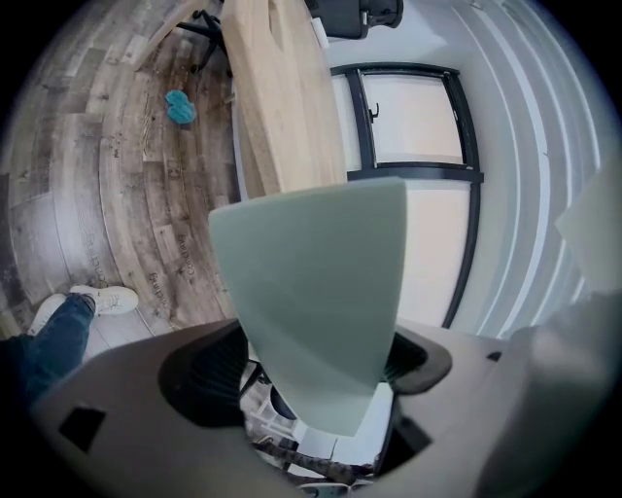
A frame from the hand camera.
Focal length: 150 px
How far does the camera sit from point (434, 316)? about 115.7 centimeters
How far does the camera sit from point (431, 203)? about 90.5 centimeters
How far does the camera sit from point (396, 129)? about 80.0 centimeters
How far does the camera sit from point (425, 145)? about 76.9 centimeters
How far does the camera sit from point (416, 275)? about 110.5 centimeters
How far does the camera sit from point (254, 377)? about 76.3 centimeters
